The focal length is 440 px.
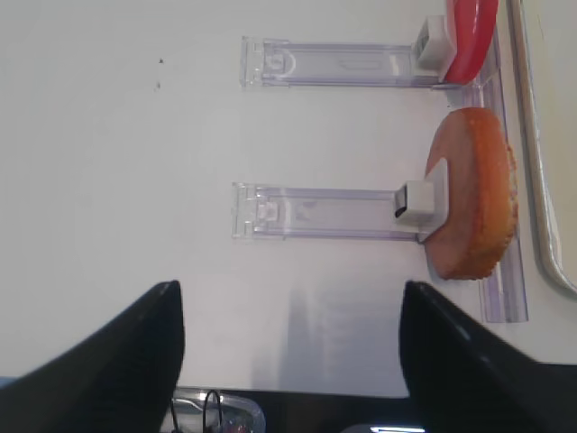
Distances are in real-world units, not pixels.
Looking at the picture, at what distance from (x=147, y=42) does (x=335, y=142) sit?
0.164 metres

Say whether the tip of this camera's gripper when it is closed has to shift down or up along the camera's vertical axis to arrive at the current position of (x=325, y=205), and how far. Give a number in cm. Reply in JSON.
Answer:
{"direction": "up", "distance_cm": 2.2}

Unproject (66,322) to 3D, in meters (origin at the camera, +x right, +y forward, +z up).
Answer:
(-0.142, 0.284, -0.080)

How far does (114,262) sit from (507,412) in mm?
271

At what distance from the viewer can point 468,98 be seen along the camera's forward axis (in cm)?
32.3

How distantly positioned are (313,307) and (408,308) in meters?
0.177

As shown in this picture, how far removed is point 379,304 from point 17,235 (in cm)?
24.5

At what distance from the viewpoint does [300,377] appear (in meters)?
0.272

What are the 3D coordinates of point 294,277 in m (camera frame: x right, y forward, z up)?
(0.003, 0.289, -0.052)

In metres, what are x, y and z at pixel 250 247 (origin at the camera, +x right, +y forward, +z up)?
(-0.026, 0.295, -0.034)

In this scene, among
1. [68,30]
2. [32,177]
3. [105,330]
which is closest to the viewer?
[105,330]

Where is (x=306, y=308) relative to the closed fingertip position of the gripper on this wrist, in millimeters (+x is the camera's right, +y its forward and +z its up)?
(10, 162, -43)

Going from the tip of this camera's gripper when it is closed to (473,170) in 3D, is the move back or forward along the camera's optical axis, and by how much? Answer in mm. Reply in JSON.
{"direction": "forward", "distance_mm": 94}

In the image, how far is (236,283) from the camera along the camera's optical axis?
11.36 inches

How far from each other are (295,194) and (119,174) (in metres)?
0.124

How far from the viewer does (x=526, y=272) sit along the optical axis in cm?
28.9

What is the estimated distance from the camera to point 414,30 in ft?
1.114

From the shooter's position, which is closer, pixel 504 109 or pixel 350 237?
pixel 350 237

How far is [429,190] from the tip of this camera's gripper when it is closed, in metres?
0.163

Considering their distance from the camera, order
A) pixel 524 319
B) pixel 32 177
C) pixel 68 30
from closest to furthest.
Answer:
pixel 524 319 < pixel 32 177 < pixel 68 30

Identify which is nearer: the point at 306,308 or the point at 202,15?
the point at 306,308

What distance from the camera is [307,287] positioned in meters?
0.287

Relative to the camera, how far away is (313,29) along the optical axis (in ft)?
1.120

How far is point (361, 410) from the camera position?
0.266 metres

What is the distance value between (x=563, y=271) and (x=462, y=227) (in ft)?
0.376

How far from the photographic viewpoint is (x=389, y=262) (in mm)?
291

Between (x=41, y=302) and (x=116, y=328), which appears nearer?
(x=116, y=328)
